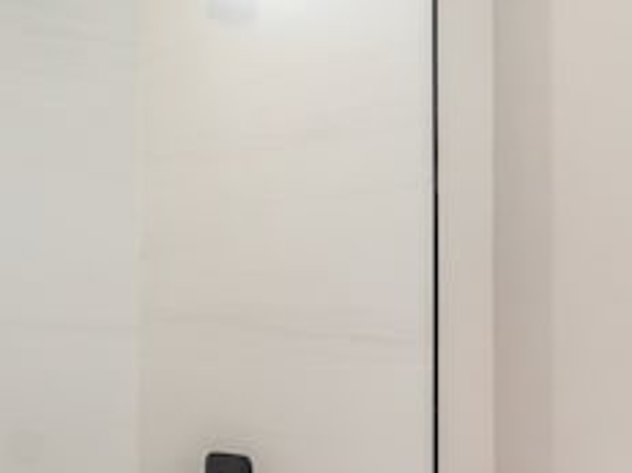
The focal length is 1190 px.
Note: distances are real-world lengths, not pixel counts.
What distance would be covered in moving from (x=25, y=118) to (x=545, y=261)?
3.70ft

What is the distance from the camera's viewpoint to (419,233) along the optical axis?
207cm

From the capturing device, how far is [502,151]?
2.18m

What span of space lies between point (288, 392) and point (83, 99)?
819 millimetres

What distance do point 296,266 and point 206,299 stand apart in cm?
28

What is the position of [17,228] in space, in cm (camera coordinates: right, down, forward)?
(-63, -2, 247)

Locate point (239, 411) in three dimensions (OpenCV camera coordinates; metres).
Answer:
(-0.15, 0.35, 2.37)

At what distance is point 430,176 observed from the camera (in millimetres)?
2072

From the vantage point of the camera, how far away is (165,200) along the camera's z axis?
2593 millimetres

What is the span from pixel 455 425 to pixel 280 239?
51cm

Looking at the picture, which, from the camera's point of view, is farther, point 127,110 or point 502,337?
point 127,110

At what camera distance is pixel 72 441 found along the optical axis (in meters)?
2.52

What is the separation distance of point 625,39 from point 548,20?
162 millimetres

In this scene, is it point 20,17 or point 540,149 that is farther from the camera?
point 20,17

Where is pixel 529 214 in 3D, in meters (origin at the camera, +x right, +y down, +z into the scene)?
(0.37, -0.04, 2.13)

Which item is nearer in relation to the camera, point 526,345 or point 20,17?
point 526,345

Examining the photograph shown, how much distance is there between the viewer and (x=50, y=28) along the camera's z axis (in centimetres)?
255

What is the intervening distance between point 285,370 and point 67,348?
0.54 m

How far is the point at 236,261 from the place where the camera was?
2400 millimetres

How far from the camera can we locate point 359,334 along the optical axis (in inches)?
84.3

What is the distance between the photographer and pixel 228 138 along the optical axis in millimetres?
2451
